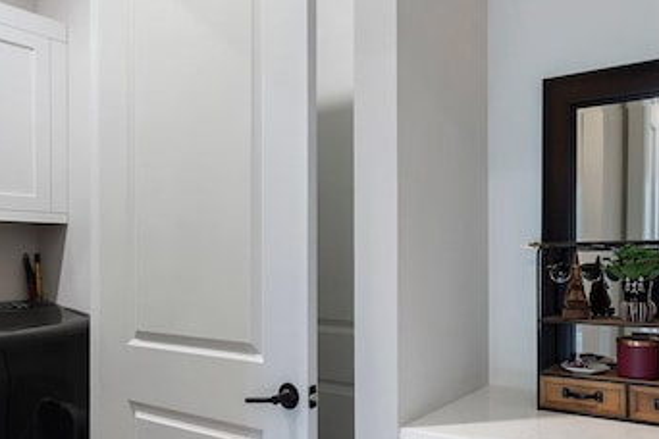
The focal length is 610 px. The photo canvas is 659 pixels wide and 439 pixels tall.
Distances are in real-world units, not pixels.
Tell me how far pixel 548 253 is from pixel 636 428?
1.64 feet

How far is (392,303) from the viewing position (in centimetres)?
137

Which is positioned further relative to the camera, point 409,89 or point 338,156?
point 338,156

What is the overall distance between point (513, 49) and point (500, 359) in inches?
35.3

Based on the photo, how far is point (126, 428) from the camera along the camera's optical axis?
1878mm

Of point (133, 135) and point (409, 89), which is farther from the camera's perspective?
point (133, 135)

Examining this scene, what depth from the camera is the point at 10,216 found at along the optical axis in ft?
9.14

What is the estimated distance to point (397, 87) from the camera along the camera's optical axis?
54.8 inches

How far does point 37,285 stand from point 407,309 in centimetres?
227

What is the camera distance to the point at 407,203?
1408 mm

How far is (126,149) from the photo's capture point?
1.90m

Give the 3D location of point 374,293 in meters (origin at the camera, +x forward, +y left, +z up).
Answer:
(1.40, -0.11, -0.17)

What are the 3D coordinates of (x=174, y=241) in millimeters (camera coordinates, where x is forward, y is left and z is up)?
(1734, 403, -64)

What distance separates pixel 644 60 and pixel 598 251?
19.7 inches

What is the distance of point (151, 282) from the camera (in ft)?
5.90

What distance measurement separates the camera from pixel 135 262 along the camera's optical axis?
185 centimetres

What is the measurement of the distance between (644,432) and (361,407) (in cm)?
63

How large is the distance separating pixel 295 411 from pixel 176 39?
3.38 feet

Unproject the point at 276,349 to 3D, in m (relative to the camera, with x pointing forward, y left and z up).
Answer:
(1.46, 0.12, -0.31)

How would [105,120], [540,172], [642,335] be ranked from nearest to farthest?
[642,335], [540,172], [105,120]

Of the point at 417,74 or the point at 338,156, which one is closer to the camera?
the point at 417,74

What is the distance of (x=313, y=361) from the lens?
1411 mm

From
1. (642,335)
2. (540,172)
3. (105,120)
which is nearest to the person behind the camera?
(642,335)
